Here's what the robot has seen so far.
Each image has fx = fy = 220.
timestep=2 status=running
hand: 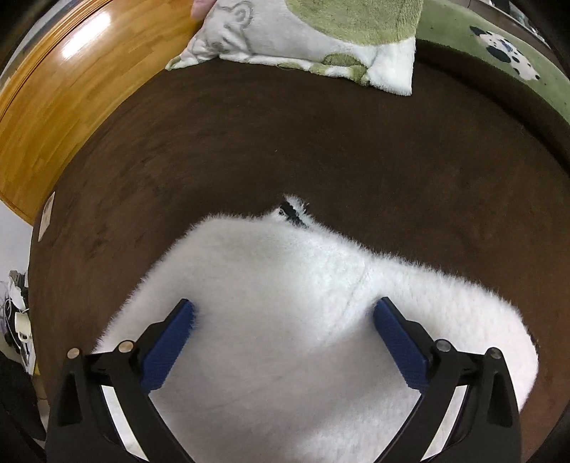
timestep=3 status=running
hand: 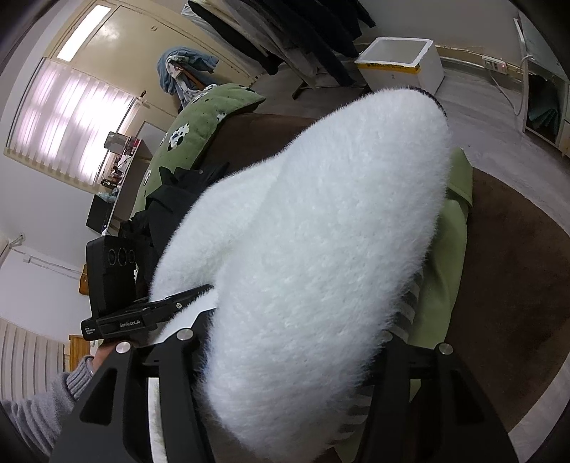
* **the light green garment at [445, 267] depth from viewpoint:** 15 cm
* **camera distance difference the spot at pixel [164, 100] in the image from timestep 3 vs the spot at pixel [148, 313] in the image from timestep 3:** 139 cm
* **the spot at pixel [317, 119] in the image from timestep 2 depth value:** 21 cm
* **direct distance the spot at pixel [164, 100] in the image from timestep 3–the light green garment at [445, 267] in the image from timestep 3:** 230 cm
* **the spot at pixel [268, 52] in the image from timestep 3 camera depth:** 80 cm
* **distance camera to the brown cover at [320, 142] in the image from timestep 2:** 19 cm
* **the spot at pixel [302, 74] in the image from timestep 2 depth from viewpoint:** 26 cm
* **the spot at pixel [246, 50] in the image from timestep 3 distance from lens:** 78 cm
